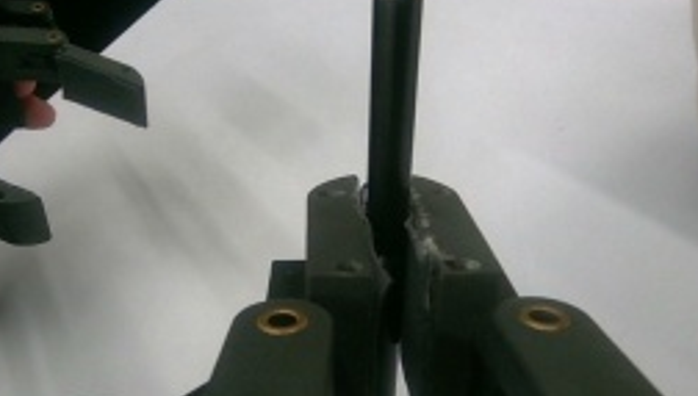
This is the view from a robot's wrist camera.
> Between the spot at pixel (20, 236) and the spot at pixel (475, 256), what's closest to the camera? Answer in JSON.
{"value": "spot at pixel (475, 256)"}
> How far into the scene is the spot at pixel (76, 184), counting from the camera? Answer in centimeters. Answer in JSON.
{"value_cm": 37.5}
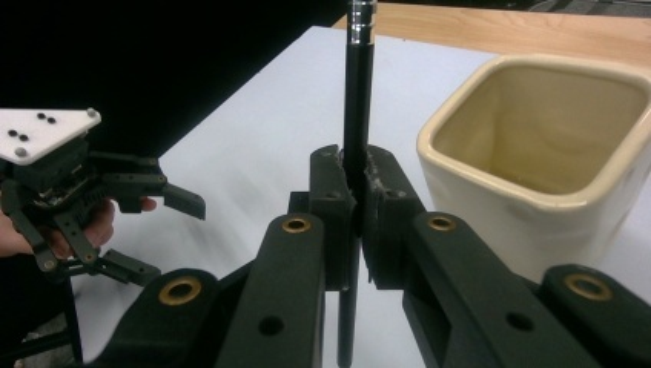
> Between the spot at pixel (645, 105) and the empty cup at (538, 154), what's closest to the camera? Answer in JSON.
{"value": "spot at pixel (645, 105)"}
> How far into the scene is the spot at pixel (231, 197), counting from the camera? Answer in centimeters. Answer in JSON.
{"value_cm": 37.7}
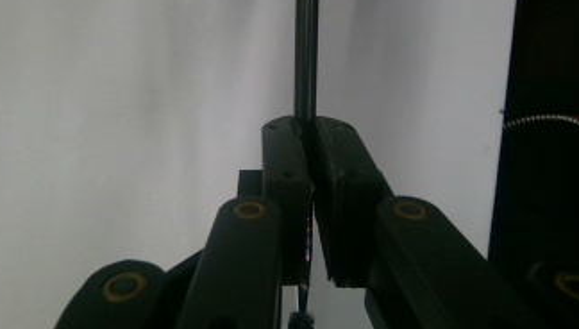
> Between the stick at (304, 20) and the spot at pixel (256, 240), what's closest to the camera? Answer in JSON.
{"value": "spot at pixel (256, 240)"}
> How far into the scene is the spot at pixel (59, 226), counting from the camera? Answer in centimeters. Answer in JSON.
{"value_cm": 15.3}
